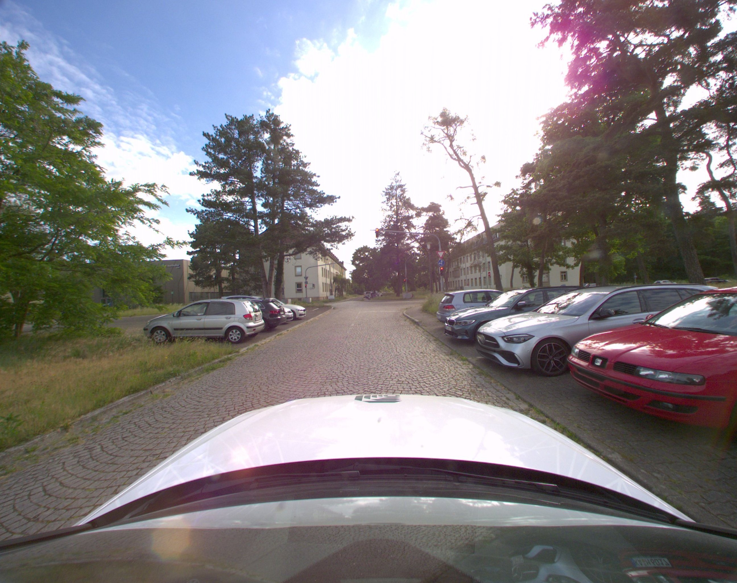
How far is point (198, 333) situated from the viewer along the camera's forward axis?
930 centimetres

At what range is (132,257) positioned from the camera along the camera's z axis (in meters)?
8.59

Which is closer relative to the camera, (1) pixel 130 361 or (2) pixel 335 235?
(1) pixel 130 361

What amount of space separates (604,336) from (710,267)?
109633 millimetres

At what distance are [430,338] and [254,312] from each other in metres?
6.29

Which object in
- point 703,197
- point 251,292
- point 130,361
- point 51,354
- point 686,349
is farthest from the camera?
point 251,292

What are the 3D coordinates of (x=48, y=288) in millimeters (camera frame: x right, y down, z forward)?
(-8535, -41, 7245)

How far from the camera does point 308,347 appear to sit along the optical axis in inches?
316

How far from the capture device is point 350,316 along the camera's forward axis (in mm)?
18565

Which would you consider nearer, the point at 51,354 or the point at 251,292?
the point at 51,354

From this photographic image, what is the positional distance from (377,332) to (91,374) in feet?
24.8

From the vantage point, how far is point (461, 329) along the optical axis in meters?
7.62

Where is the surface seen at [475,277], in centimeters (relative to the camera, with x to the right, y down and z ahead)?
(2821, -337, 7614)

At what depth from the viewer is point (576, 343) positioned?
154 inches

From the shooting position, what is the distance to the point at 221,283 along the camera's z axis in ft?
158

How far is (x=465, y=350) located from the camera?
23.2 ft

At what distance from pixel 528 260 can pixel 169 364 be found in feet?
112

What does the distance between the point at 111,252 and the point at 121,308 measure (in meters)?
1.75

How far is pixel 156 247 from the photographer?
10873mm

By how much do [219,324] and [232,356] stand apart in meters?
2.20

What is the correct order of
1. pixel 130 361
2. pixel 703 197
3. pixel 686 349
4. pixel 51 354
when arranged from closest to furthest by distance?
pixel 686 349 → pixel 130 361 → pixel 51 354 → pixel 703 197

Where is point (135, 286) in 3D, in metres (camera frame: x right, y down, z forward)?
(-7.98, -0.10, 9.22)

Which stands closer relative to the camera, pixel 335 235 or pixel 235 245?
pixel 235 245
